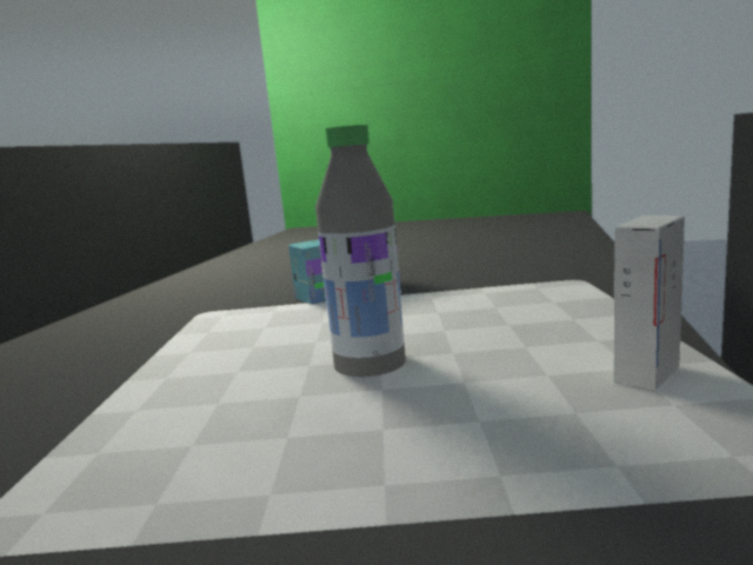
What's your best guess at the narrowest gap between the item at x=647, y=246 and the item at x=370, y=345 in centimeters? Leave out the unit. 14.5
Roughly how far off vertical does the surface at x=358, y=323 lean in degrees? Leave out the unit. 0
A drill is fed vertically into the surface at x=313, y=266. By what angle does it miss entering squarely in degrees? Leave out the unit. 90
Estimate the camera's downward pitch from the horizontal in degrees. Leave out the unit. 13
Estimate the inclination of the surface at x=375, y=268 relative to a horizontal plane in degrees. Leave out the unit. 90
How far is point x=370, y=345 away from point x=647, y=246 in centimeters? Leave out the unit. 19.0
